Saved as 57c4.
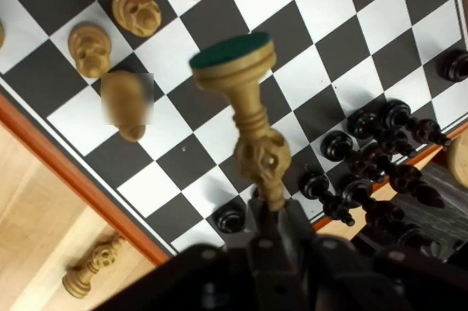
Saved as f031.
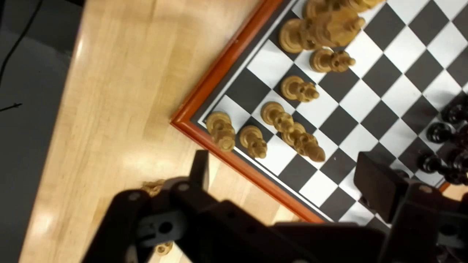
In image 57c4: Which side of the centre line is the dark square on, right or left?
left
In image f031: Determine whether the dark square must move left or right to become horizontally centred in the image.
left
